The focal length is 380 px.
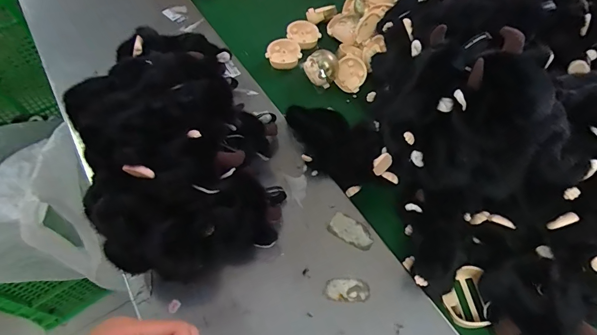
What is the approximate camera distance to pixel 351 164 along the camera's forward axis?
0.422 m

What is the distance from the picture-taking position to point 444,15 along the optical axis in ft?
1.346

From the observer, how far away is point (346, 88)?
53.3 cm

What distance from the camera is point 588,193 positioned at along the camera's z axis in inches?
13.38

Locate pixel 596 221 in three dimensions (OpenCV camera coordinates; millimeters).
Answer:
(262, 48, 334)

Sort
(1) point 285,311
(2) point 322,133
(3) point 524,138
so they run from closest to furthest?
1. (3) point 524,138
2. (1) point 285,311
3. (2) point 322,133

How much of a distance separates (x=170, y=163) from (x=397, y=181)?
0.232m

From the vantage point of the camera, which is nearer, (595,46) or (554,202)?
(554,202)

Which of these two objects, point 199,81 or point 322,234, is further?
point 322,234

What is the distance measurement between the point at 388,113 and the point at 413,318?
207mm

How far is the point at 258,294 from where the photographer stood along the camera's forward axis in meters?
0.365

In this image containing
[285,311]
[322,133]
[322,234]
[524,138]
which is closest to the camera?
[524,138]

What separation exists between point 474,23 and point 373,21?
0.577 ft

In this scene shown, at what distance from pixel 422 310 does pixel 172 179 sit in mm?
257

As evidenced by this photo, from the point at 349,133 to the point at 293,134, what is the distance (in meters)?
0.072

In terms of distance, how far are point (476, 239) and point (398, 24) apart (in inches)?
10.34

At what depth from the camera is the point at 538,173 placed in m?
0.331

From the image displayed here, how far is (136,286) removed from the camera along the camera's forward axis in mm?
366

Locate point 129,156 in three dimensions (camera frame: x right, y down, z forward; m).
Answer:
(-0.137, -0.009, 0.307)

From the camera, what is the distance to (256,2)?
2.287ft

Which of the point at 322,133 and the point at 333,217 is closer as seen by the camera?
the point at 333,217

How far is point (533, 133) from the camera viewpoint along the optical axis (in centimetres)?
31.4

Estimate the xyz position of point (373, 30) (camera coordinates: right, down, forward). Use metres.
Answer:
(0.108, -0.196, 0.544)
